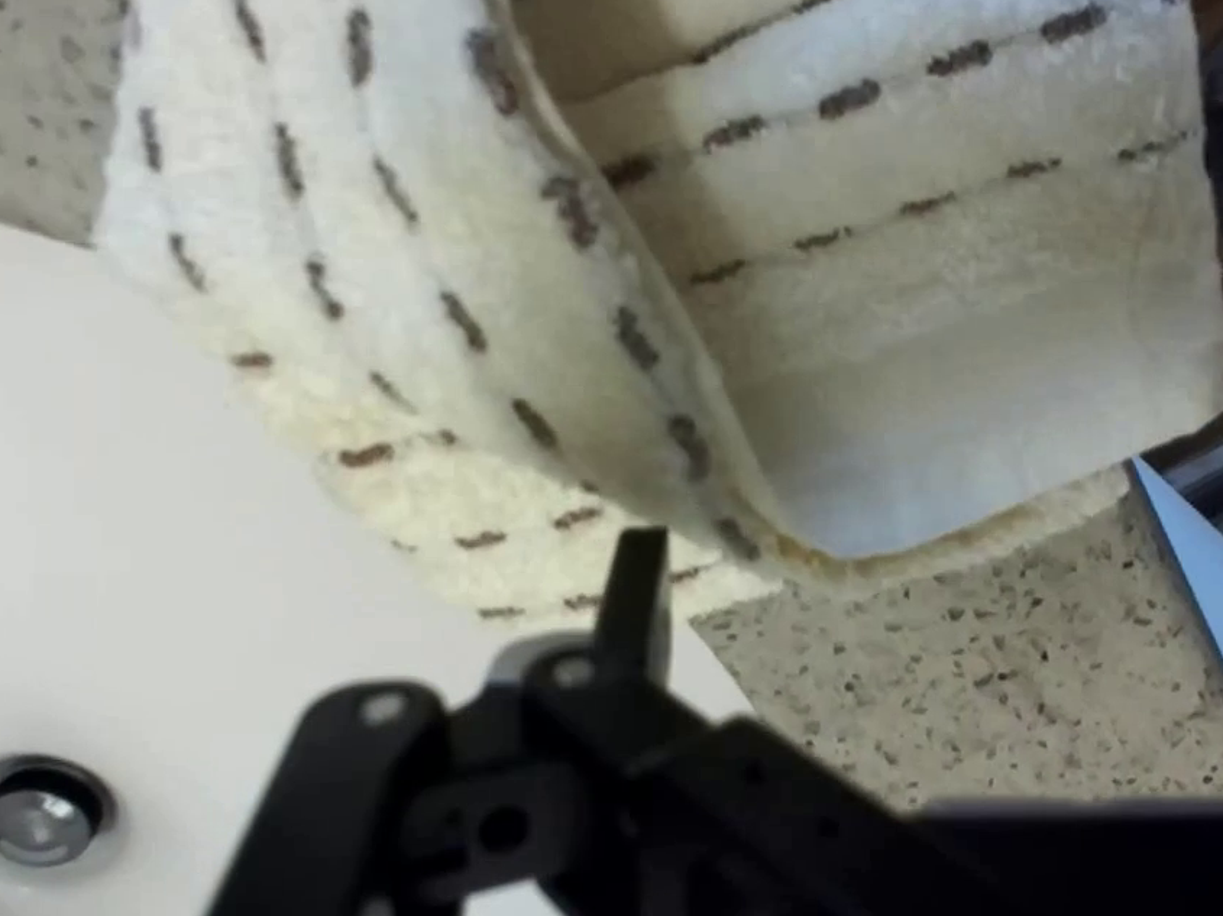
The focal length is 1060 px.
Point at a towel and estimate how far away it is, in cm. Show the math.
Location: (678, 225)
Edge pixels: (125, 273), (1217, 273)
Span in the image = 1217 - 125 = 1092 px
Physical span ~ 17.7 cm
Distance from the camera = focal length * physical span / span in the image = 1060 * 17.7 / 1092 = 17.2 cm
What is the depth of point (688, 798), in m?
0.09
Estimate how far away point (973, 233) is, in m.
0.18
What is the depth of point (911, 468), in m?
0.19
